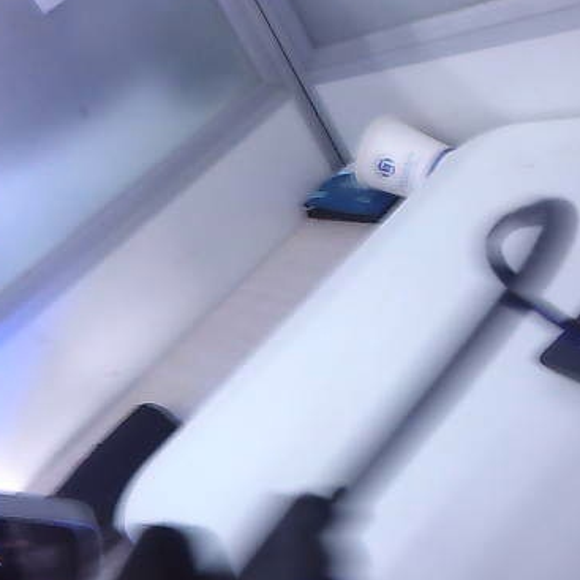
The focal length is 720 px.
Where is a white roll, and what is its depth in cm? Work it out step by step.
Location: (399, 155)
Edge pixels: (382, 188), (413, 128)
Size in the image = √((413 - 382)² + (188 - 128)²) = 68 px
Physical size ≈ 6.5 cm
Distance from the camera = focal length · physical size / size in the image = 720 · 6.5 / 68 = 68.8 cm
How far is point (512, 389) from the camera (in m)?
0.395
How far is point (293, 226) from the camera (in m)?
0.845
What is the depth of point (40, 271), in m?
0.703
